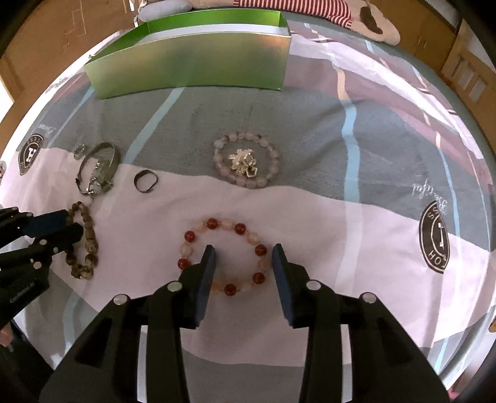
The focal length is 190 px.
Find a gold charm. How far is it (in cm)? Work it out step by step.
Pixel: (243, 162)
Edge pixels: (229, 163), (256, 163)
Size in pixels = 256 - 229 = 27 px
Physical size ≈ 2.1 cm
Distance = focal length · physical size / size in pixels = 190 · 2.1 / 27 = 14.8 cm
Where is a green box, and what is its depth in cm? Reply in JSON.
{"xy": [224, 46], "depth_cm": 14.5}
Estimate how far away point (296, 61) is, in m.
0.23
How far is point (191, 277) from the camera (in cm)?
8.5
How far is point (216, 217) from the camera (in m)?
0.13
